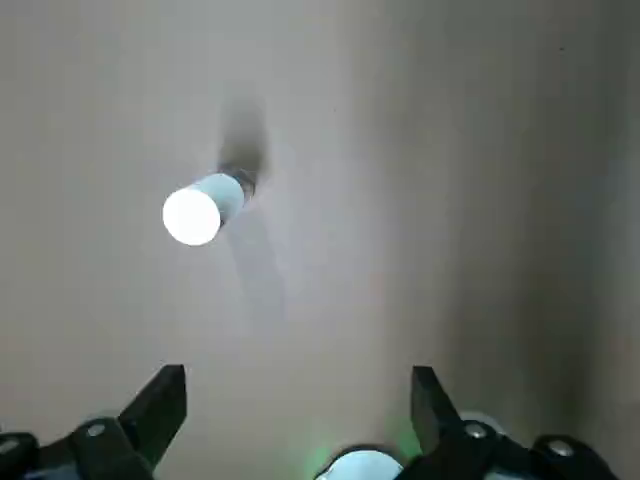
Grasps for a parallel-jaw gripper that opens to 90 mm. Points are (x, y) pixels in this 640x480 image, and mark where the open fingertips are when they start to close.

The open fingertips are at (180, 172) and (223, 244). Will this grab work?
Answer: Yes

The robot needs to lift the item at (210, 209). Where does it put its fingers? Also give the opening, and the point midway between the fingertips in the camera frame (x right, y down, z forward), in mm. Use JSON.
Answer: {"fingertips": [[177, 180], [224, 239]], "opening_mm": 79, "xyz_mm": [-130, -38, 419]}

